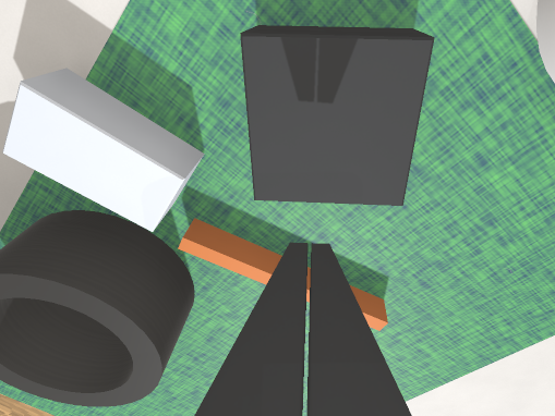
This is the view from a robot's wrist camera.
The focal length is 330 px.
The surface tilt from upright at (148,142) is 0°.
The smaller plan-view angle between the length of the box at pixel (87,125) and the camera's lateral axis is 33°.
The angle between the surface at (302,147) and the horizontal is 0°.
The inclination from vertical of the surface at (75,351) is 0°.
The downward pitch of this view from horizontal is 56°.
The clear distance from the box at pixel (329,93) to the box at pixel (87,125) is 2.9 centimetres.
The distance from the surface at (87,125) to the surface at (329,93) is 9.3 centimetres.
